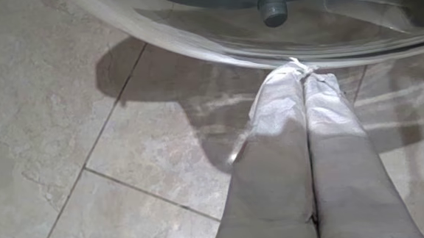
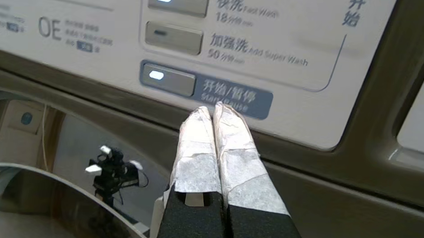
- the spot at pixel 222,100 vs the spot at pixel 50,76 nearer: spot at pixel 222,100
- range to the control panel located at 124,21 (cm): 16.2
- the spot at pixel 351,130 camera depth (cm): 14.4
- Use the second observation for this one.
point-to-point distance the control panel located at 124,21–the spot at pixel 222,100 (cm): 7.1
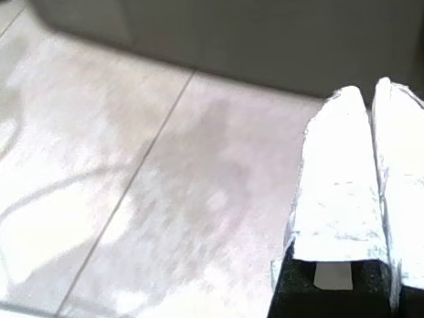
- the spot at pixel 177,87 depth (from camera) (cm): 94.8
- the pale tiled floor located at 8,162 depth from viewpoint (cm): 91.8
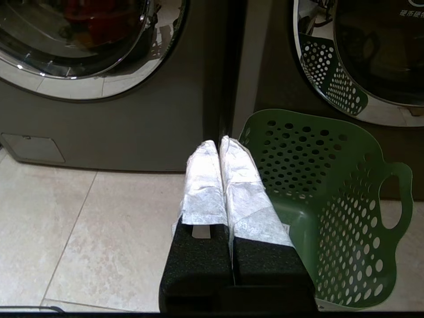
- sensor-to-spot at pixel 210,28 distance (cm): 54.3
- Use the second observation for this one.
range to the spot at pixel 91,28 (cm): 17.0
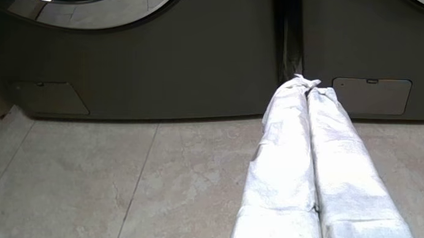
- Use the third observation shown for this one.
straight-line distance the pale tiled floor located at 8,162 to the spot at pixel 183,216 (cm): 27.4
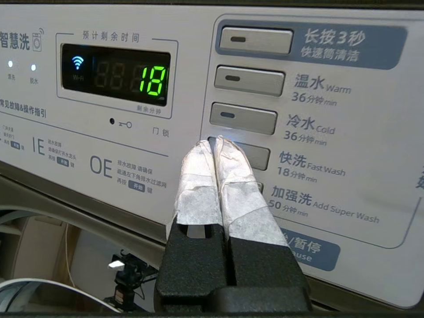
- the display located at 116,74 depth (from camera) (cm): 16.2
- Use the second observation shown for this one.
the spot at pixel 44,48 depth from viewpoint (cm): 18.7
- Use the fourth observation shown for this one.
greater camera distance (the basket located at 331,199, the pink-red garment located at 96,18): basket
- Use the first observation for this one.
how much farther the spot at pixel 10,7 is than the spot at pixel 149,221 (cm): 12.9
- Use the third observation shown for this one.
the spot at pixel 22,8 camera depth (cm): 106.8
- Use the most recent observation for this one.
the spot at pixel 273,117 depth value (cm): 14.1
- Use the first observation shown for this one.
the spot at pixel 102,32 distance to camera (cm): 78.1
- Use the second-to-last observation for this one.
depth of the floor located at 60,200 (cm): 92.1
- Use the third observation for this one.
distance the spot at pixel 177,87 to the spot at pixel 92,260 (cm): 29.3
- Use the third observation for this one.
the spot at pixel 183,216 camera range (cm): 83.7
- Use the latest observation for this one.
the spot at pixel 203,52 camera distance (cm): 14.6
